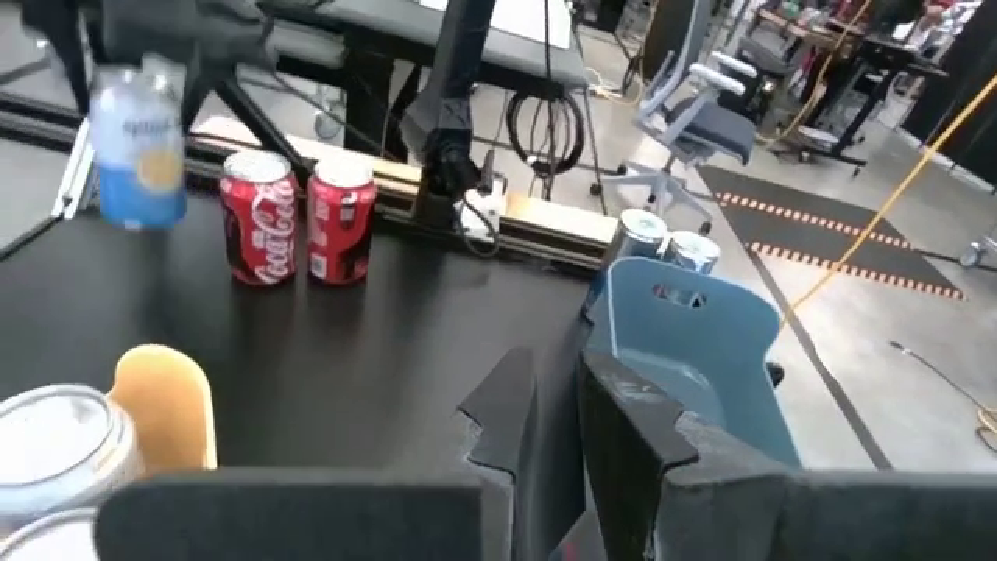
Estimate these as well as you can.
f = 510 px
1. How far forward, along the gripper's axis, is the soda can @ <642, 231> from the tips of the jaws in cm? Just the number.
42
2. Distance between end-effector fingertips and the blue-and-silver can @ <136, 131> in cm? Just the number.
44
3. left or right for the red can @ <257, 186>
left
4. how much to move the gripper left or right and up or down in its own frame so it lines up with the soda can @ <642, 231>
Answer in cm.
13 right and 8 down
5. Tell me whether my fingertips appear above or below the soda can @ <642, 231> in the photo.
below
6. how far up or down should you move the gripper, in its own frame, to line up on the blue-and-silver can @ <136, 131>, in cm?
3 up
